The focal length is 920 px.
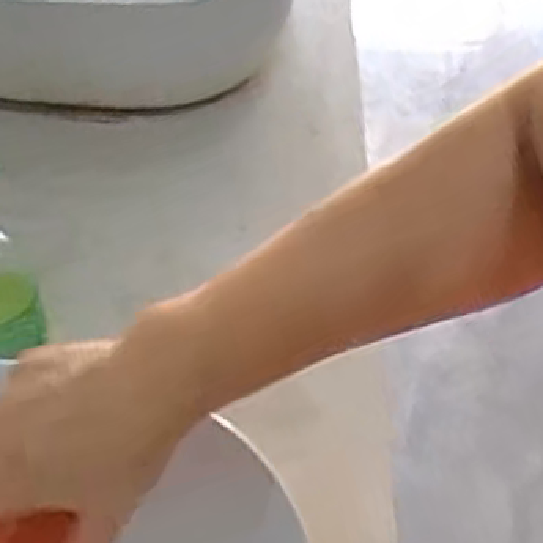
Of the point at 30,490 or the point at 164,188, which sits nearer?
the point at 30,490

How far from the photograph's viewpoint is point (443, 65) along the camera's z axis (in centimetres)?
218.4

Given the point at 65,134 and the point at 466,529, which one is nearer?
the point at 65,134

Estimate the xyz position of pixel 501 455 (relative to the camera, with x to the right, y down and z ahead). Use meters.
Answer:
(0.355, 0.286, 1.491)

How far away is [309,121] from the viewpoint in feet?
2.897

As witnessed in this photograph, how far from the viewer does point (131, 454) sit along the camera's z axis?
1.306 feet

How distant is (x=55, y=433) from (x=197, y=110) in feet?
1.795

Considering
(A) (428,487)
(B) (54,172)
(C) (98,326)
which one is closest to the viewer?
(C) (98,326)

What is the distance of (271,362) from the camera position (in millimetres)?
395

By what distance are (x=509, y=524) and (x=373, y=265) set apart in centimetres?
120.1

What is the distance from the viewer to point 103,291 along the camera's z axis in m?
0.736

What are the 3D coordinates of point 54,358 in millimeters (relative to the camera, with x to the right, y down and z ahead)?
(-100, 40, 419)

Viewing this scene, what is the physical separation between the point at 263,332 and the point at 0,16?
50.1 centimetres

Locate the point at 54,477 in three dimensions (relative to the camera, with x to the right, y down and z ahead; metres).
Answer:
(-0.095, 0.090, 0.398)

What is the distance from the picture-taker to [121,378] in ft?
1.295

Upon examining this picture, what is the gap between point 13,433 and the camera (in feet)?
1.325

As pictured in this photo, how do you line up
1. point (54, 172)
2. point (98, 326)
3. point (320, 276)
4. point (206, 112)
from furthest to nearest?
point (206, 112), point (54, 172), point (98, 326), point (320, 276)

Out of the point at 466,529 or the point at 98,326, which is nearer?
the point at 98,326

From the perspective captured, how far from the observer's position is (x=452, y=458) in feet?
4.837

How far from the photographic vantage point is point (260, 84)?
91.3 centimetres

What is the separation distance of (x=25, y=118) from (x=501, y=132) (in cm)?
59.2

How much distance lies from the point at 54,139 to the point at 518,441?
3.146 ft
